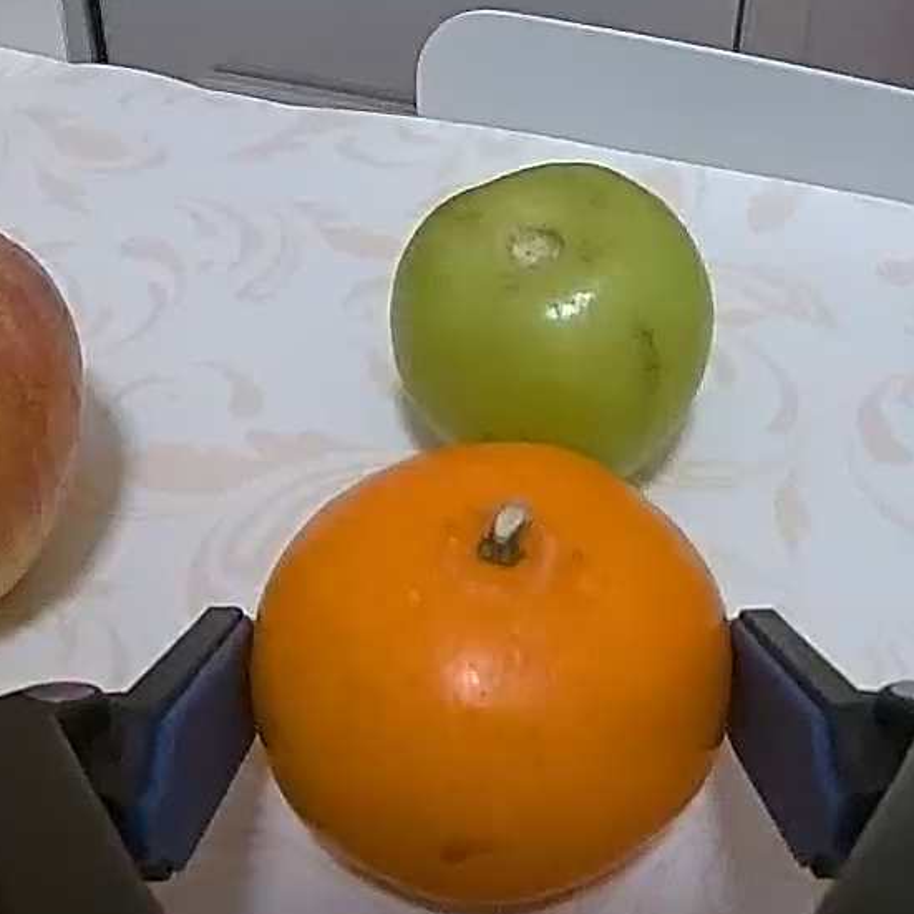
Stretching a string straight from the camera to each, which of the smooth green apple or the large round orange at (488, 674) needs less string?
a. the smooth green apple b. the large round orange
b
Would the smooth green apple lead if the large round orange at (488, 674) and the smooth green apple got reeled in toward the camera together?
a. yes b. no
b
